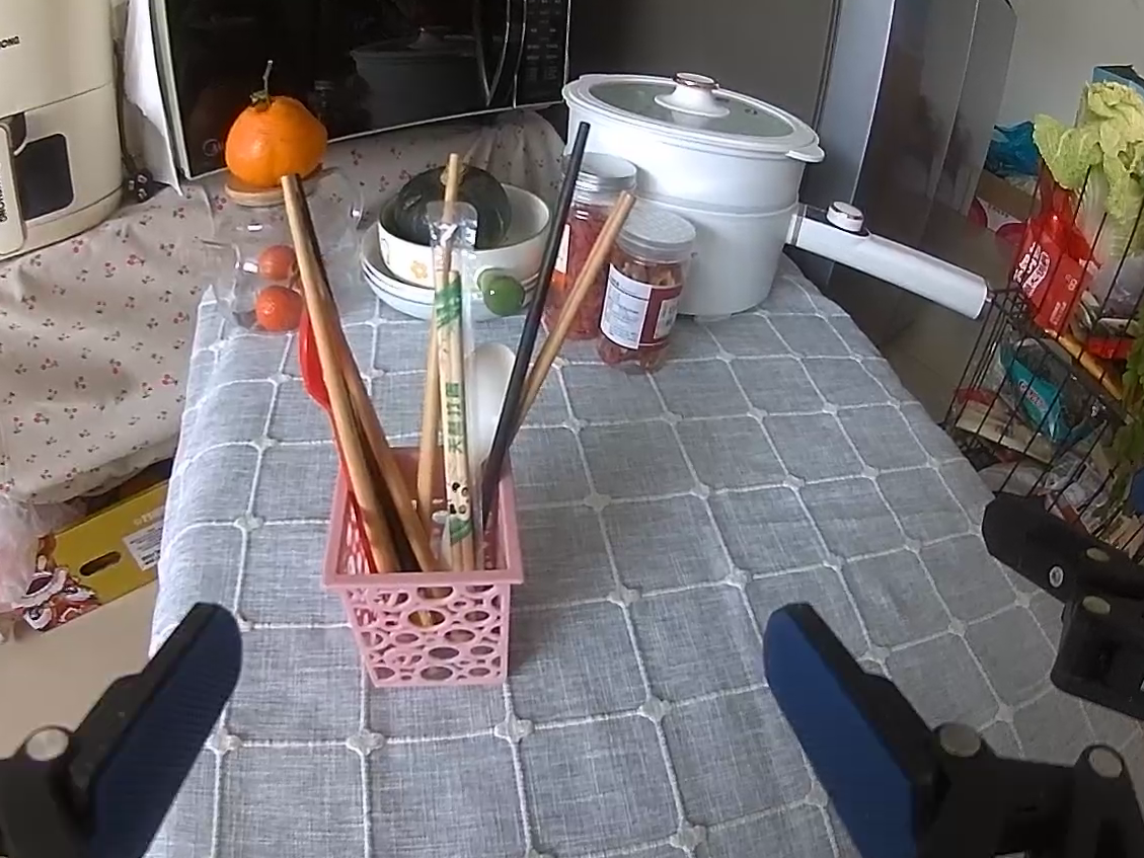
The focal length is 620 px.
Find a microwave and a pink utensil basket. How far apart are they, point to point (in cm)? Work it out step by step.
Microwave: pixel (388, 8), depth ≈ 48.9 cm
Pink utensil basket: pixel (428, 630), depth ≈ 25.4 cm
Offset in the image plane ≈ 49.8 cm
Depth offset = 48.9 − 25.4 = 23.5 cm
Total distance = √(offset in the image plane² + depth offset²) = √(49.8² + 23.5²) = 55.1 cm
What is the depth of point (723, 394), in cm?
46.5
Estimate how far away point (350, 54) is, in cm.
50.2
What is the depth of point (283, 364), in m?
0.47
